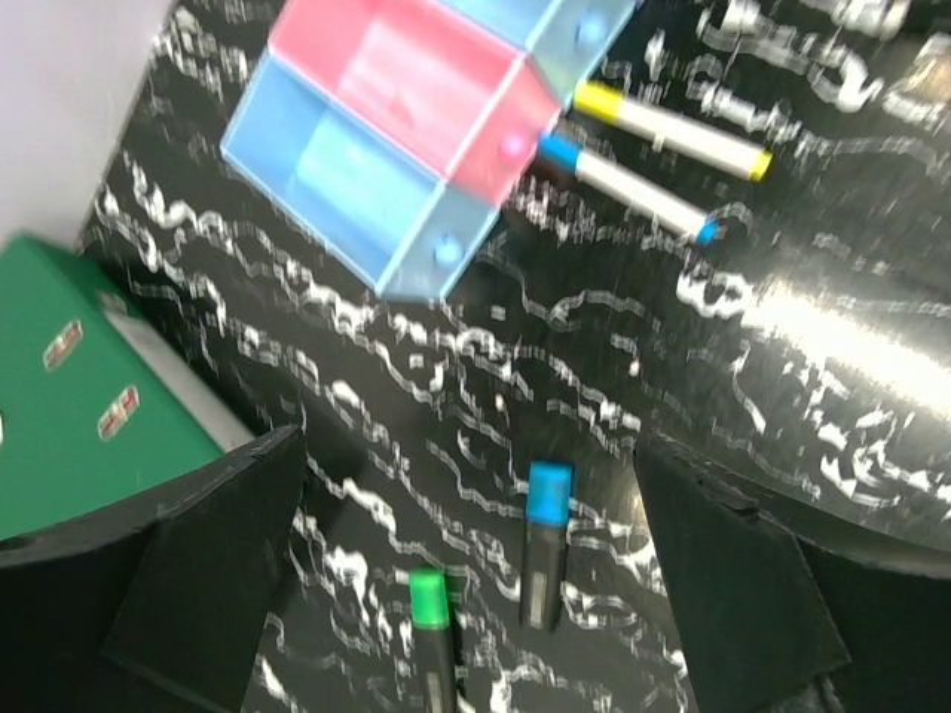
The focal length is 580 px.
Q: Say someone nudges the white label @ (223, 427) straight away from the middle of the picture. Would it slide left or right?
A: left
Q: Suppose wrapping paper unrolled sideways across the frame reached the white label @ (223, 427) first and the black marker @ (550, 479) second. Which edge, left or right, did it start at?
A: left
